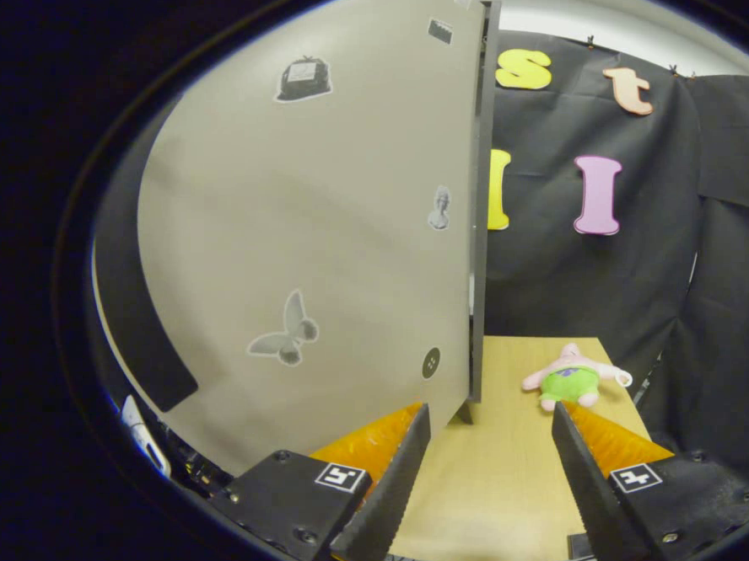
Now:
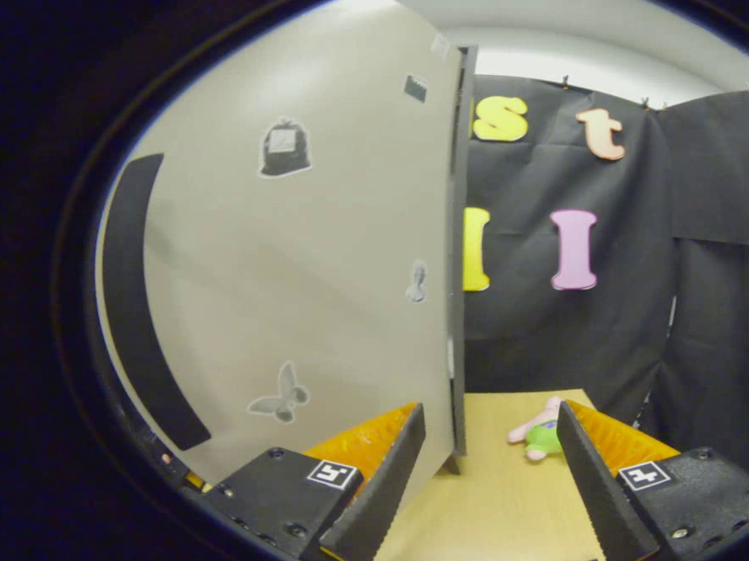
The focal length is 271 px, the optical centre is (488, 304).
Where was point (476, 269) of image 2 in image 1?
[497, 208]
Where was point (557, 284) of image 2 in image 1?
[579, 227]
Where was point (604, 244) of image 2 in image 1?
[628, 194]
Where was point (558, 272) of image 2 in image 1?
[581, 215]
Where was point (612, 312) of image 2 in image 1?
[632, 262]
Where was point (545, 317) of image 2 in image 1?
[564, 260]
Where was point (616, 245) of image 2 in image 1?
[641, 195]
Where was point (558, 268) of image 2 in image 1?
[581, 211]
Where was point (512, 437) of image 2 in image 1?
[527, 384]
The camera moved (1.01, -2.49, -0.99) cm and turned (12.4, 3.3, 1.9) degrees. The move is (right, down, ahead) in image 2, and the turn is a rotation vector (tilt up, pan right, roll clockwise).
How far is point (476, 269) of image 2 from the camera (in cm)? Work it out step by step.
Same point in image 1: (497, 208)
Lens distortion: too large to triangulate
Depth by eye ≈ 81.5 cm
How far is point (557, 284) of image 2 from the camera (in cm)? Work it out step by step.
Same point in image 1: (579, 227)
Lens distortion: too large to triangulate
Depth by eye ≈ 81.1 cm
